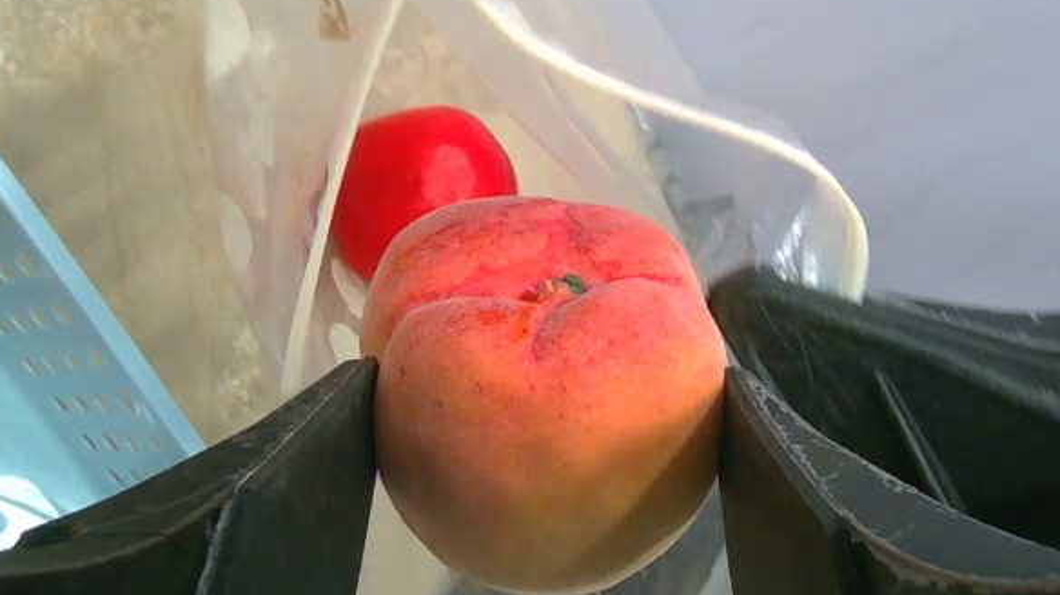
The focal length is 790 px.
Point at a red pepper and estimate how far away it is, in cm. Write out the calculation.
Position in the image: (429, 162)
Opposite edges: (332, 221), (488, 129)
Span in the image = √((488 - 332)² + (221 - 129)²) = 181 px
Actual span ≈ 7.3 cm
Distance = focal length · actual span / span in the image = 790 · 7.3 / 181 = 31.9 cm
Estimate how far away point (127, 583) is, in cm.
6.3
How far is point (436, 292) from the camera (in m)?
0.134
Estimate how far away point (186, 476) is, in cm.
9.0
